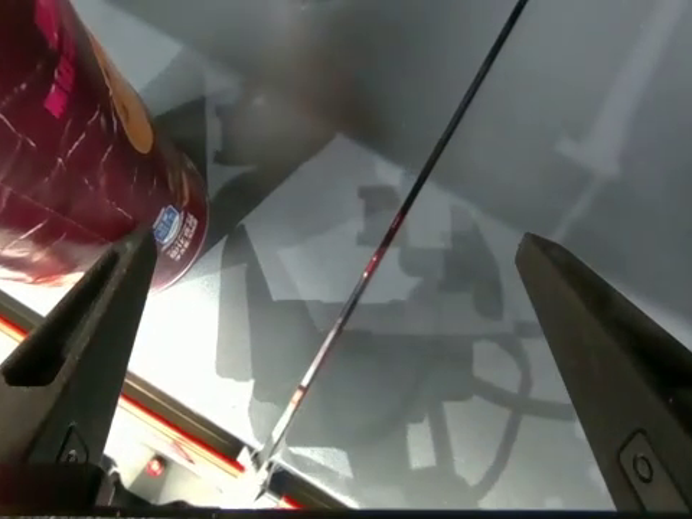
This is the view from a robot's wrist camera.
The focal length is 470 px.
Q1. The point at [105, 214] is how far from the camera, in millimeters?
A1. 112 mm

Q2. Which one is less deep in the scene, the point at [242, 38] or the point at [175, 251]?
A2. the point at [175, 251]

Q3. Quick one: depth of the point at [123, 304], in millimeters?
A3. 98 mm

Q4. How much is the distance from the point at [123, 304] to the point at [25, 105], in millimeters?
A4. 43 mm

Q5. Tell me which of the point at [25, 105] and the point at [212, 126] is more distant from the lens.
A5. the point at [212, 126]

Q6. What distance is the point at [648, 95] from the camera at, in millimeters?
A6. 224 mm

